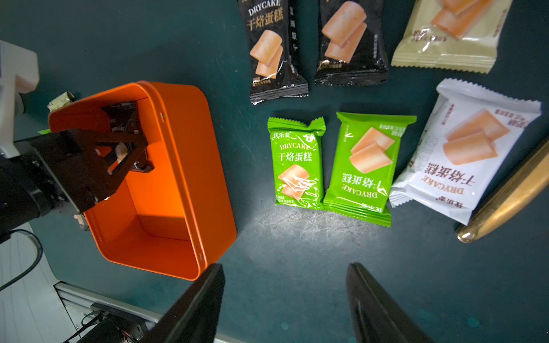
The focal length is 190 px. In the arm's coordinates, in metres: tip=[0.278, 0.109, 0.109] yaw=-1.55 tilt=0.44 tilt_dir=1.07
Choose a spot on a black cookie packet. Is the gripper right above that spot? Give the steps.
Black cookie packet: at (120, 123)
Spot straight below the gripper: (320, 204)
Error right in the picture ≈ -0.252 m
Error up in the picture ≈ 0.065 m
Picture right, in the arm's axes = (cos(yaw), sin(yaw)) = (cos(-1.55), sin(-1.55)) = (0.021, -1.000)
Picture up, in the arm's axes = (-sin(yaw), cos(yaw)) = (1.000, 0.021)
Move = error right · picture right + error up · picture up = -0.252 · (0.021, -1.000) + 0.065 · (1.000, 0.021) = (0.060, 0.253) m
New position = tip + move = (0.278, 0.109) + (0.060, 0.253) = (0.338, 0.362) m
Length of the move = √(0.060² + 0.253²) = 0.260 m
Lined up (within 0.02 m)? 0.260 ≥ 0.02, so no
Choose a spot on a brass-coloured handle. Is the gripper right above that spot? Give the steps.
Brass-coloured handle: at (505, 193)
Spot straight below the gripper: (320, 204)
Error right in the picture ≈ 0.123 m
Error up in the picture ≈ 0.025 m
Picture right, in the arm's axes = (cos(yaw), sin(yaw)) = (cos(-1.55), sin(-1.55)) = (0.021, -1.000)
Picture up, in the arm's axes = (-sin(yaw), cos(yaw)) = (1.000, 0.021)
Move = error right · picture right + error up · picture up = 0.123 · (0.021, -1.000) + 0.025 · (1.000, 0.021) = (0.028, -0.122) m
New position = tip + move = (0.278, 0.109) + (0.028, -0.122) = (0.306, -0.013) m
Length of the move = √(0.028² + (-0.122)²) = 0.125 m
Lined up (within 0.02 m)? 0.125 ≥ 0.02, so no
